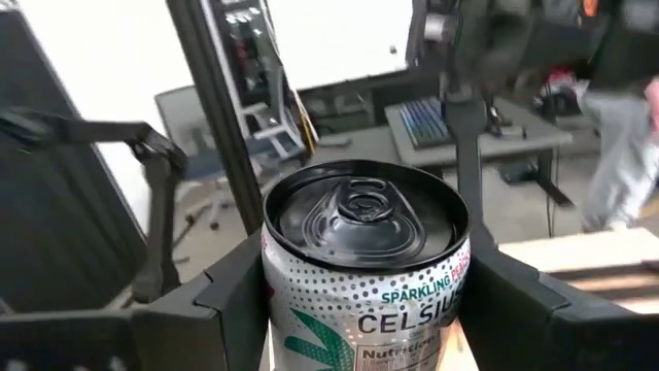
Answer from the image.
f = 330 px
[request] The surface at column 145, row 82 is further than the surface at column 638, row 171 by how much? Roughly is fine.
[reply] 1.2 meters
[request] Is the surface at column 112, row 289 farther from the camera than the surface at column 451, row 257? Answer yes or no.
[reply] yes
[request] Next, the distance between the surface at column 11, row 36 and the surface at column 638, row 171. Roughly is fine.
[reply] 3.1 meters
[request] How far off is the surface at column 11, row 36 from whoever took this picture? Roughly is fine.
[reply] 1.7 meters
